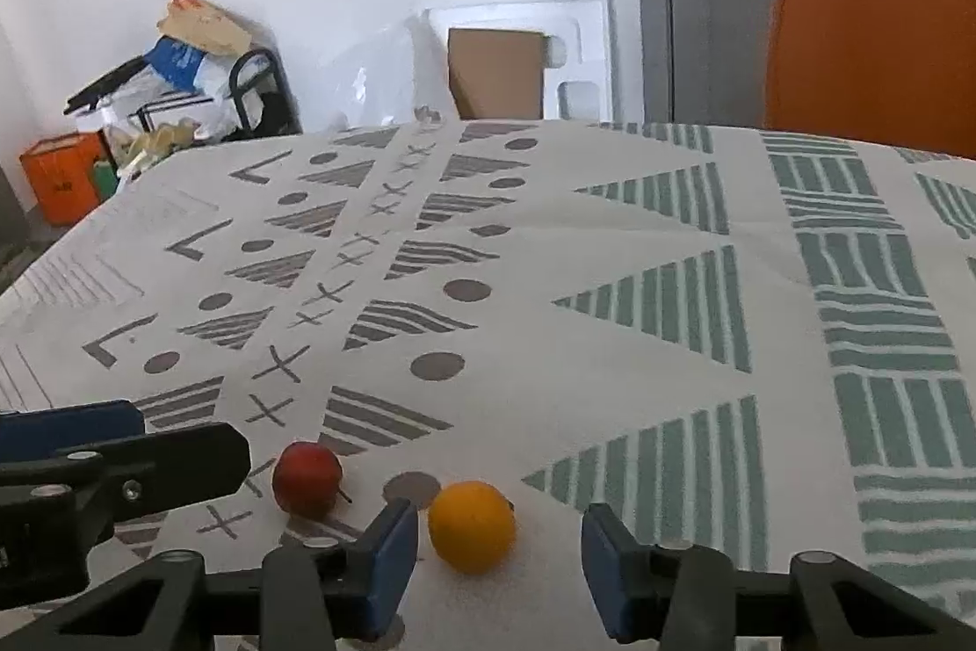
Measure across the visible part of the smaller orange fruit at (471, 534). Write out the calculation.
Real size ≈ 2.6 cm
Opposite edges: (471, 481), (471, 574)
Size in pixels = 574 - 481 = 93 px
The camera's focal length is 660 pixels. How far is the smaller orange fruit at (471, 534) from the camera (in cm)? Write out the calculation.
Distance from the camera = focal length * real size / size in pixels = 660 * 2.6 / 93 = 18.5 cm
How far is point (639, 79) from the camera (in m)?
1.475
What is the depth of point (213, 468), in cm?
14.9
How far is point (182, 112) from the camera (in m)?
1.628
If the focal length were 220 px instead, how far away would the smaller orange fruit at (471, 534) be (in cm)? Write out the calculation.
Distance from the camera = focal length * real size / size in pixels = 220 * 2.6 / 93 = 6.2 cm
